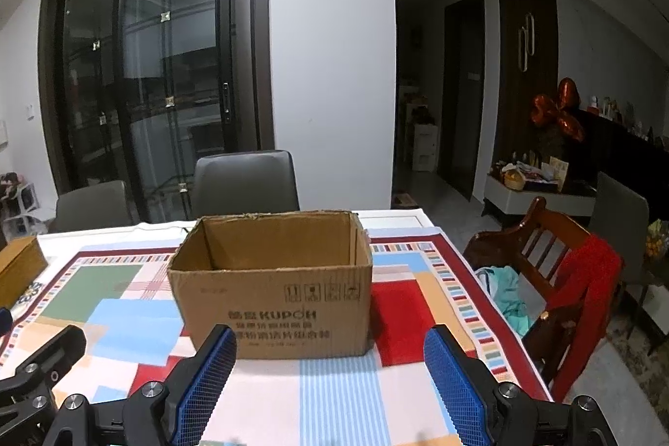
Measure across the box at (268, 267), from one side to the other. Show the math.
Real size ≈ 20.4 cm
Edge pixels: (267, 214), (272, 358)
Size in the image = sqrt((272 - 267)^2 + (358 - 214)^2) = 144 px
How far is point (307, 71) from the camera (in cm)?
125.2
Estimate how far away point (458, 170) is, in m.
3.040
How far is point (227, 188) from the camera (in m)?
1.017
